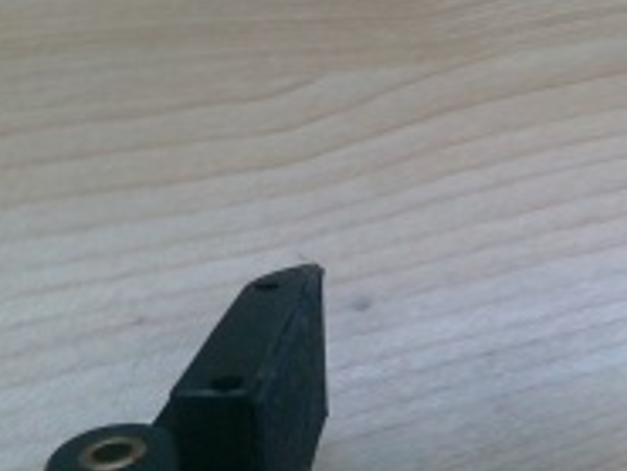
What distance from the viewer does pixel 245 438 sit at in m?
0.07

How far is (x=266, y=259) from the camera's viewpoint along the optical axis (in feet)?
0.62

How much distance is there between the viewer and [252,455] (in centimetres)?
7.4

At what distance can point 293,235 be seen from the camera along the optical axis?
192 mm
